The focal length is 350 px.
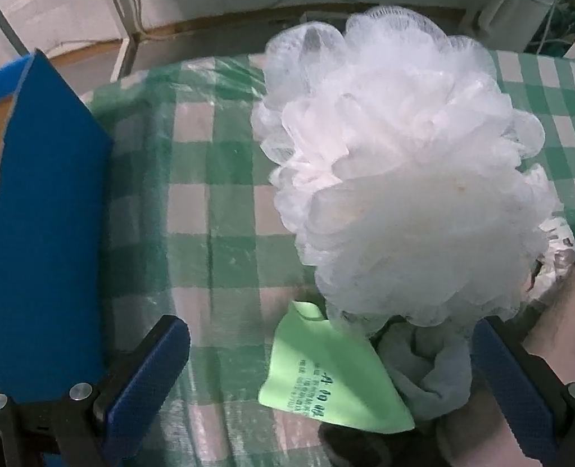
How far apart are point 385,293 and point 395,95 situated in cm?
7.5

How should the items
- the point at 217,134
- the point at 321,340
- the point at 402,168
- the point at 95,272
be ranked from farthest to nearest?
the point at 217,134, the point at 95,272, the point at 321,340, the point at 402,168

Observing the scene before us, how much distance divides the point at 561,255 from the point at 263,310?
8.51 inches

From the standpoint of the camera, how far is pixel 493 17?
0.566 meters

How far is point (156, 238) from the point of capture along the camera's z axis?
0.690 feet

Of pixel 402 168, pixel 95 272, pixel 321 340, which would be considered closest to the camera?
pixel 402 168

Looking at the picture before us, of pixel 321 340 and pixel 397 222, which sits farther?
pixel 321 340

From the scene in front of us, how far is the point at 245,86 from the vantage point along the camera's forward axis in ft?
0.810

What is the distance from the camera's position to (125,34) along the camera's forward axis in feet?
2.288

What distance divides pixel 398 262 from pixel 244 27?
0.823m

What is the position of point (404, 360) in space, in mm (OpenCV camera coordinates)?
(63, 71, 174)

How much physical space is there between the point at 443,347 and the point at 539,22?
0.829 meters

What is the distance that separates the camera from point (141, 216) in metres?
0.220

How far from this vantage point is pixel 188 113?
239mm

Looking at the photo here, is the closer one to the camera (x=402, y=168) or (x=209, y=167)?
(x=402, y=168)

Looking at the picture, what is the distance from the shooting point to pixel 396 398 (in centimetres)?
15.6

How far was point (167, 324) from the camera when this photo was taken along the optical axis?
100mm

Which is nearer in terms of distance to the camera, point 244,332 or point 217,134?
point 244,332

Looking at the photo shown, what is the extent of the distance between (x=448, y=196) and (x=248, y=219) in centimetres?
13.7

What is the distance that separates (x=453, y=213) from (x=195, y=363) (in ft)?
0.513

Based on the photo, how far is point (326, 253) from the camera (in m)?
0.133

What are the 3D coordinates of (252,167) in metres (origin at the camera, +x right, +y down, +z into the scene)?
(-0.025, -0.045, 0.235)

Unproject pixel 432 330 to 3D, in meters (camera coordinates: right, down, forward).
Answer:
(0.079, 0.055, 0.174)
